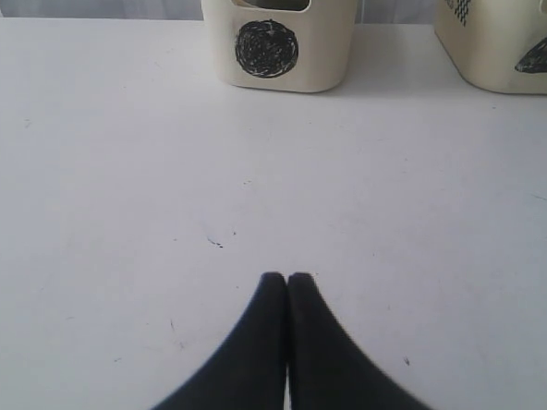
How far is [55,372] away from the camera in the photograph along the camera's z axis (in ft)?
0.839

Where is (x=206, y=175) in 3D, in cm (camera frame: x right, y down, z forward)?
(-5.8, -2.5, 39.1)

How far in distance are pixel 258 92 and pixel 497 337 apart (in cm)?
34.2

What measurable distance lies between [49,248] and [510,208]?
1.146 ft

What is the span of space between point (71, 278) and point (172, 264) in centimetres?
6.4

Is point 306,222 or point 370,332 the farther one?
point 306,222

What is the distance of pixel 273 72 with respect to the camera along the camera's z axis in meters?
0.477

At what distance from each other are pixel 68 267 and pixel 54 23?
0.487 m

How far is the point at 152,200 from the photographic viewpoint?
36.5 centimetres

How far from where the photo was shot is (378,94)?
50.4cm

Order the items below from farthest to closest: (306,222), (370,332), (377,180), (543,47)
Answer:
(543,47)
(377,180)
(306,222)
(370,332)

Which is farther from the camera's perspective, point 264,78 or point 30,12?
point 30,12

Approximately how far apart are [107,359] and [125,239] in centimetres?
9.4

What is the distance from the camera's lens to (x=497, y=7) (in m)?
0.432

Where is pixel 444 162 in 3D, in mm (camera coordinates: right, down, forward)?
(155, -39, 411)

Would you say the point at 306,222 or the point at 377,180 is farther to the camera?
the point at 377,180

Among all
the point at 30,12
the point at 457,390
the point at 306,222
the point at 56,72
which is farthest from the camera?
the point at 30,12

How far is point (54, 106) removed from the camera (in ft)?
1.565

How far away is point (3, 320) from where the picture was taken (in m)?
0.280

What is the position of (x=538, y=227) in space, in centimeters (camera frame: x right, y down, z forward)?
(20.2, 1.7, 34.8)

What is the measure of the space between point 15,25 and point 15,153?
342mm

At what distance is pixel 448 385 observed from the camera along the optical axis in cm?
25.2

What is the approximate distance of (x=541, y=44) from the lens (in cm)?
43.2
